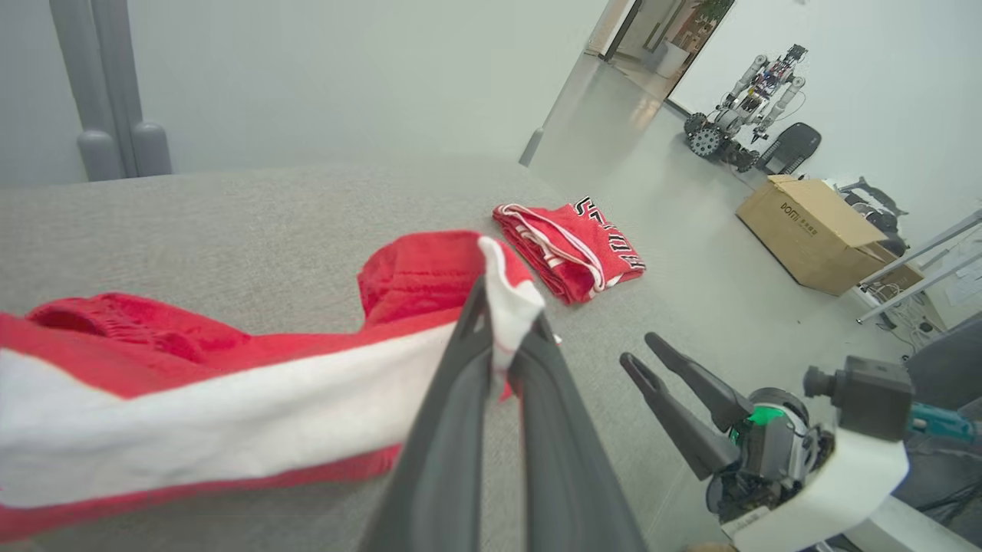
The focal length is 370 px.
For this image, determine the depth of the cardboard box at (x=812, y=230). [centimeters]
Close to 179.9 centimeters.
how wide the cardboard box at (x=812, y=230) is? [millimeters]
Somewhere near 475 millimeters.
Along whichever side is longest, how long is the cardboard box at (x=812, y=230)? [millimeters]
684 millimeters end to end.
